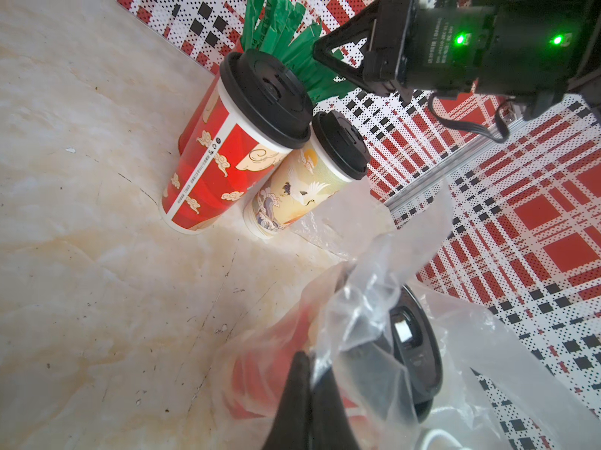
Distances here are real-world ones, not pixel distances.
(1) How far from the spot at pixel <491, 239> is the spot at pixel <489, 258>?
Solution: That's roughly 0.052 meters.
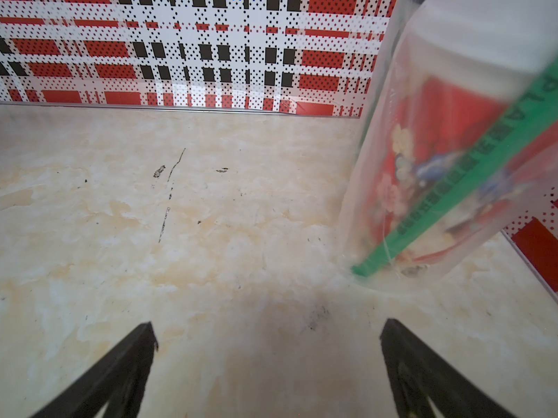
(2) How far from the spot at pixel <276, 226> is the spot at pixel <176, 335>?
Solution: That's roughly 0.126 meters.
